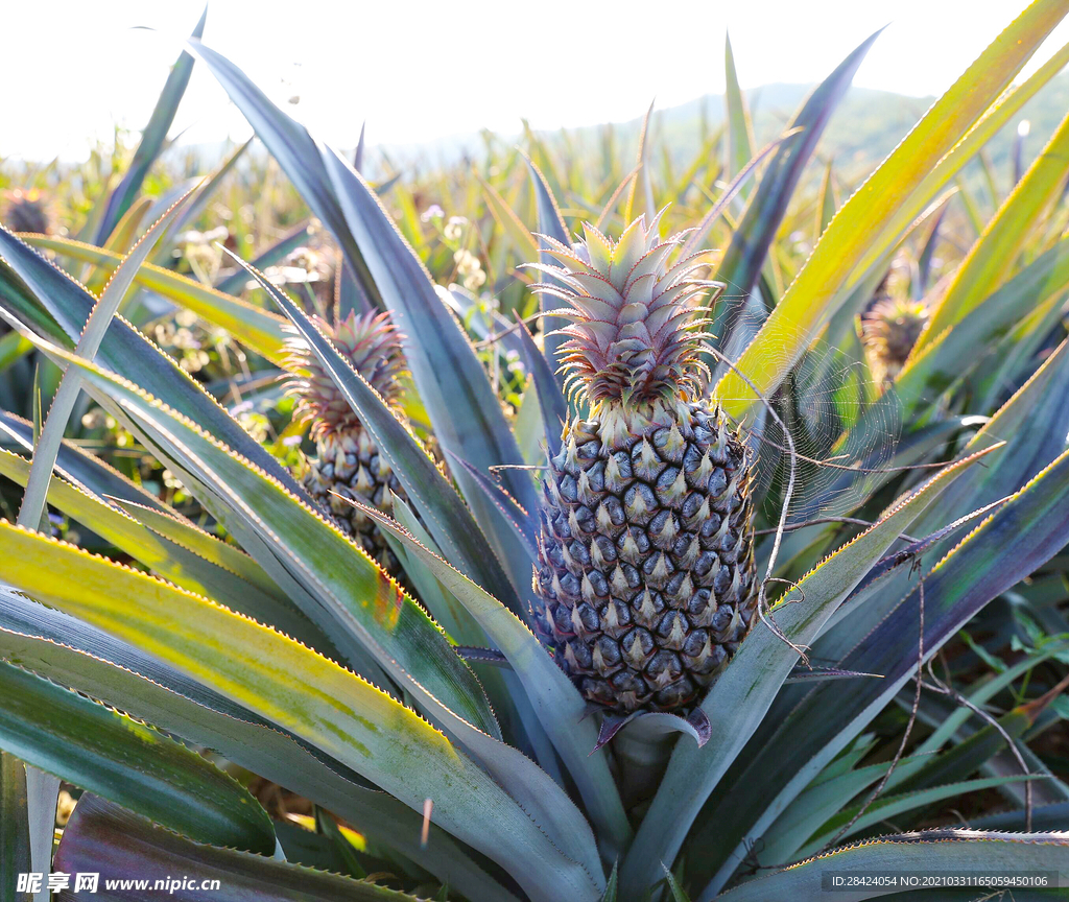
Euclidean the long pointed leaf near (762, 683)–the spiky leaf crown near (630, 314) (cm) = 20.4
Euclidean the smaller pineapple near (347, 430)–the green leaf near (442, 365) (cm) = 10.6
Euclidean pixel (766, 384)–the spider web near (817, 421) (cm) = 3.8
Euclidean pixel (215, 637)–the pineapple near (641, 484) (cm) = 22.1
